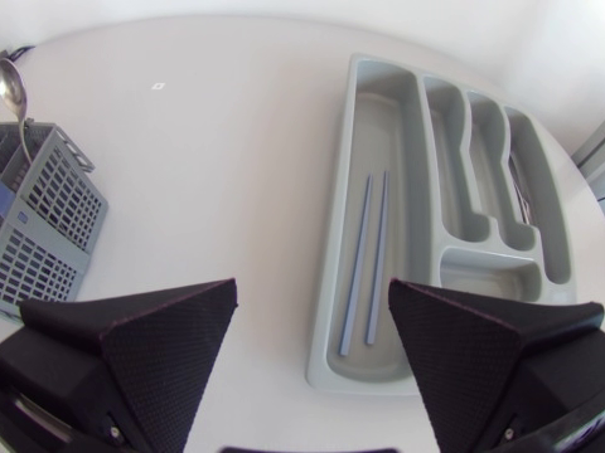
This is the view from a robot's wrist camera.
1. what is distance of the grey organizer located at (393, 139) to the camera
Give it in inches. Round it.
Roughly 12 inches
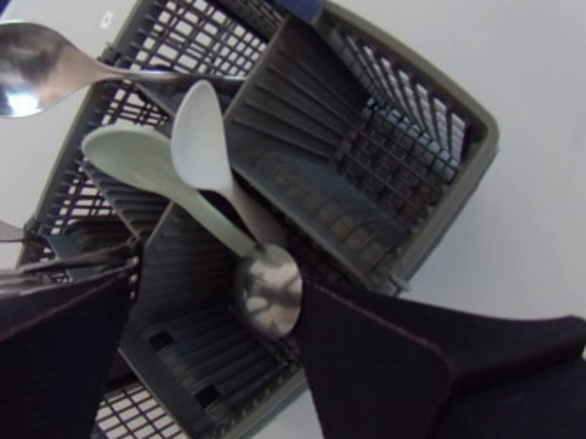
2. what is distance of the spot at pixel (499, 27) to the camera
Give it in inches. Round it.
Roughly 12 inches
